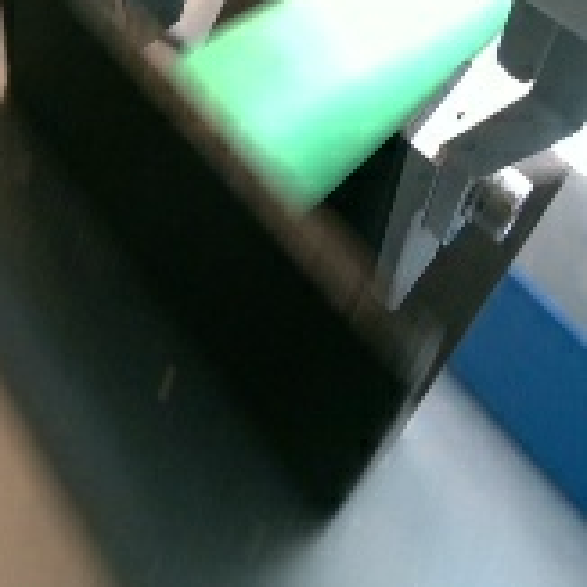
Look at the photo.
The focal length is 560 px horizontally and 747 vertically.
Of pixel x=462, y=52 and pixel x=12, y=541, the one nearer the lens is pixel x=12, y=541.
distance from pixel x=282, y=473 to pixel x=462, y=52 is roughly 12 cm
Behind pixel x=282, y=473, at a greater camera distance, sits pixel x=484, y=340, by 18 cm.
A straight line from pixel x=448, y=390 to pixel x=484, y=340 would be 4 cm long.
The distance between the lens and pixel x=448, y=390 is 27 cm.
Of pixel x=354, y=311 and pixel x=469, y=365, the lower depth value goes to pixel x=354, y=311.
